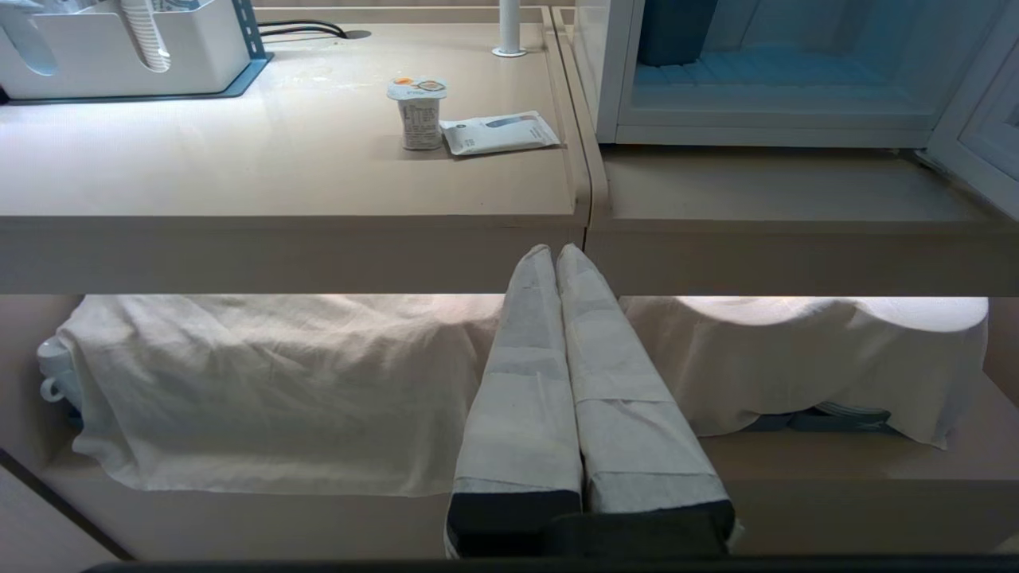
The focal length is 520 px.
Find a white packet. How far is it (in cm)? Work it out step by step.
Position in the image: (511, 132)
Opposite edges: (447, 139), (550, 127)
Size in the image = sqrt((550 - 447)**2 + (139 - 127)**2) = 104 px
True size ~ 12.0 cm
Distance from the camera = focal length * true size / size in the image = 520 * 12.0 / 104 = 60.0 cm
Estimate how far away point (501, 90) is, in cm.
71.2
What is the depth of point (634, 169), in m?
0.54
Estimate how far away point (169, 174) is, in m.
0.53
